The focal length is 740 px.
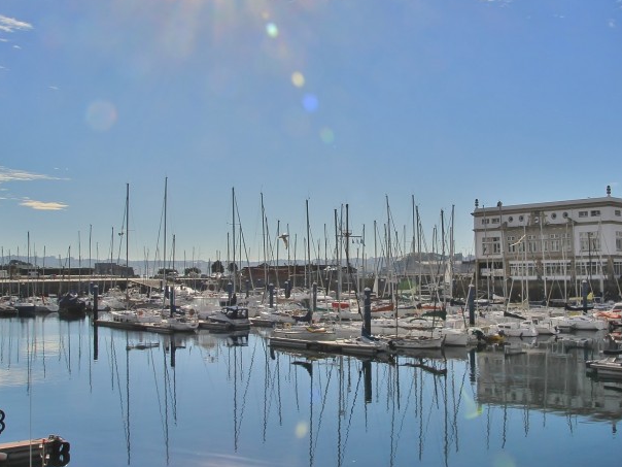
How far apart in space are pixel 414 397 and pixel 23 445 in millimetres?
19376

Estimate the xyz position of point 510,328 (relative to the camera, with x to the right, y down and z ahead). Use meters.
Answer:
(17.42, 8.31, 63.43)

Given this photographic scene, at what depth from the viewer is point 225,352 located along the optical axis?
6111 cm

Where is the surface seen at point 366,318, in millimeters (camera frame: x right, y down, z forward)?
(4546, 6892, 60112)

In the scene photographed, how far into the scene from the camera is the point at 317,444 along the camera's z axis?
96.3 feet

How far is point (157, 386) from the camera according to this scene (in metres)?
44.8

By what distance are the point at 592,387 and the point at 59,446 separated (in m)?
27.3

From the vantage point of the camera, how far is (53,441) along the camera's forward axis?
1083 inches

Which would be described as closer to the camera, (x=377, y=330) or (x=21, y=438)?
(x=21, y=438)

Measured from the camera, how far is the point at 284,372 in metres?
48.8

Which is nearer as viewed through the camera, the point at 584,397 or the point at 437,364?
the point at 584,397

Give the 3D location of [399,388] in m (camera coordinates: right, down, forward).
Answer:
(5.02, 8.75, 41.74)

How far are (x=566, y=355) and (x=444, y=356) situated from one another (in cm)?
891

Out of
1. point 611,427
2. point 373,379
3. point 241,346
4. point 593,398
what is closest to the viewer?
point 611,427

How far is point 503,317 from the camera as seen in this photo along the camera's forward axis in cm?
6974

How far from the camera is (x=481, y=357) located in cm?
5300

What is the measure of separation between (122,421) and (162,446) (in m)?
6.03

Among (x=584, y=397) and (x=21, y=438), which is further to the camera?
(x=584, y=397)

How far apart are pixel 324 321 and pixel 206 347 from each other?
14.7m

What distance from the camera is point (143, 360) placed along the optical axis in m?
57.0

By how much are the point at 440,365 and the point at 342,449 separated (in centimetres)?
2268

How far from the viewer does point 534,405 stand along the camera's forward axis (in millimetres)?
35319

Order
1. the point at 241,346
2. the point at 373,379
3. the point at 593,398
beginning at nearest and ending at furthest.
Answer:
1. the point at 593,398
2. the point at 373,379
3. the point at 241,346
